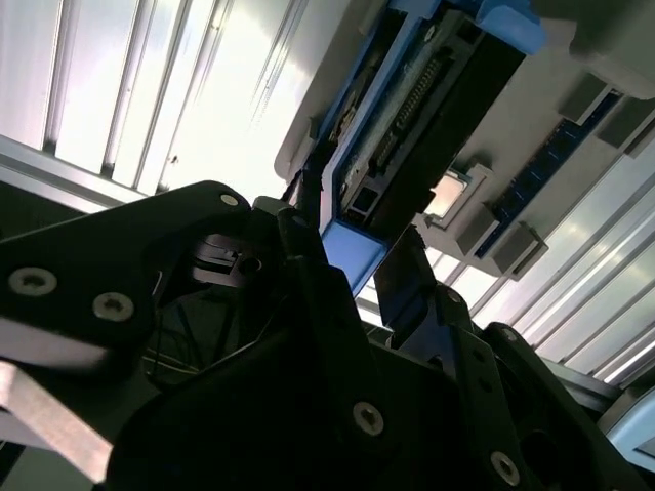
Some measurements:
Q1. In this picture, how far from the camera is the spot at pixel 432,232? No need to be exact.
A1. ~12in

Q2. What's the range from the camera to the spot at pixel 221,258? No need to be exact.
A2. ~4in

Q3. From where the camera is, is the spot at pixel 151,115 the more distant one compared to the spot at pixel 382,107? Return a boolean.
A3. true

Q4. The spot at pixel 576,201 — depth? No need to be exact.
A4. ~12in

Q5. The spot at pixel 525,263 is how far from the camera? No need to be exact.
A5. ~12in

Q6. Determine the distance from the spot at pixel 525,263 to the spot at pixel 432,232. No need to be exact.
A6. ~3in

